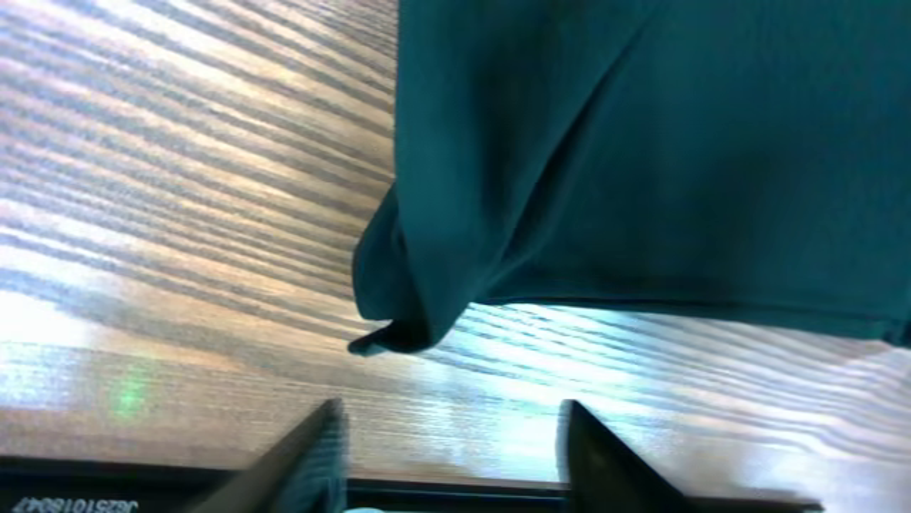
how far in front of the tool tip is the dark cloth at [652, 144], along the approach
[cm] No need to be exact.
Approximately 10cm.
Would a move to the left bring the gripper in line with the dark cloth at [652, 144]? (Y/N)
N
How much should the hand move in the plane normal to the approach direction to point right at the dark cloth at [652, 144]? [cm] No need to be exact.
7cm right and 4cm up.
